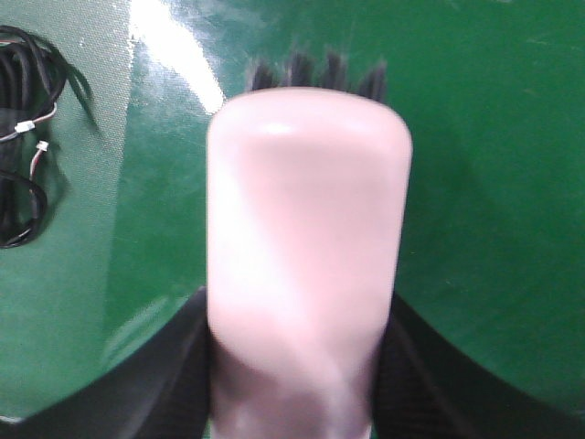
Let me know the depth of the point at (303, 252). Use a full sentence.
Along the camera's viewing axis, the point at (303, 252) is 0.092 m out.
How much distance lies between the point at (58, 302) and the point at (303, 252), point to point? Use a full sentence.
A straight line from the point at (58, 302) to the point at (303, 252) would be 0.226 m long.
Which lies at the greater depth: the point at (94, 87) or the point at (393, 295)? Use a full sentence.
Of the point at (94, 87) and the point at (393, 295), the one sitting further away is the point at (94, 87).
